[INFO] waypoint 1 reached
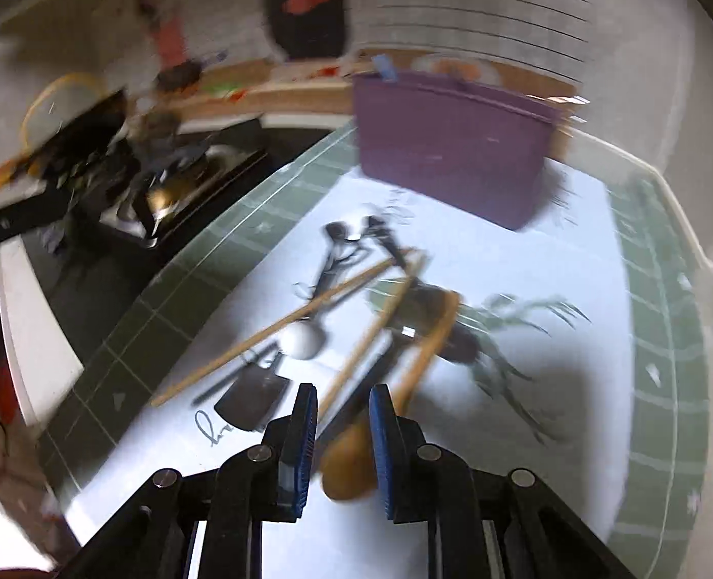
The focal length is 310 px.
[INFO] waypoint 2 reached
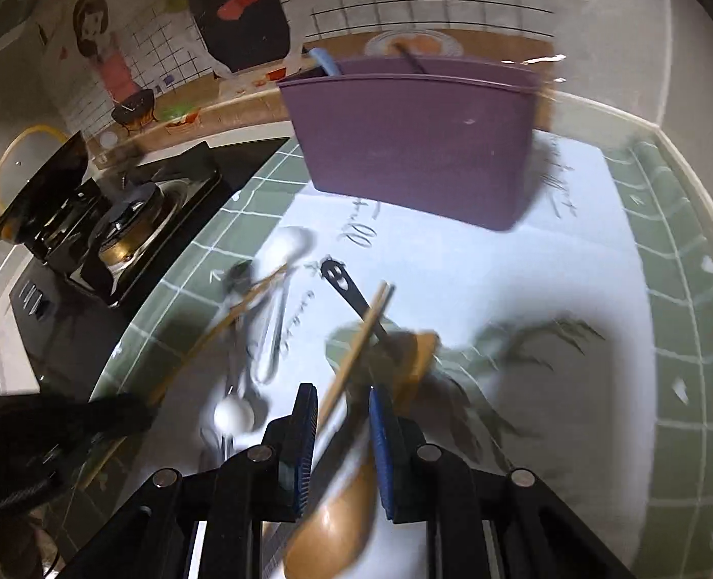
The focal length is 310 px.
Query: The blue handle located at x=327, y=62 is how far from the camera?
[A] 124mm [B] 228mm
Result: B
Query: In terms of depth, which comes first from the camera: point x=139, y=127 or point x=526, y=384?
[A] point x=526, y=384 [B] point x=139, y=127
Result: A
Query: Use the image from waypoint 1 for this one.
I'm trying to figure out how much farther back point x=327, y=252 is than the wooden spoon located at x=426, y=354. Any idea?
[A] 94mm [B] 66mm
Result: B
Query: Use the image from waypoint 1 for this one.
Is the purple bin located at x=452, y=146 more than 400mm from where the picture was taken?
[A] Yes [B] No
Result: B
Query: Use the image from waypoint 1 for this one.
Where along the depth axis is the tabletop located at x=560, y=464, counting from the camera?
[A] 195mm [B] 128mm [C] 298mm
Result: B
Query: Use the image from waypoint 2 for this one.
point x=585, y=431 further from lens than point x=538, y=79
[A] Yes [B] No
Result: B
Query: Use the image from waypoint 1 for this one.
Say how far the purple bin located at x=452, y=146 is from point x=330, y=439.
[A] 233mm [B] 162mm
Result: A
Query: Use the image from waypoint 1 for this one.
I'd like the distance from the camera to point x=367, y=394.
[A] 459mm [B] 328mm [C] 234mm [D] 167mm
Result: D
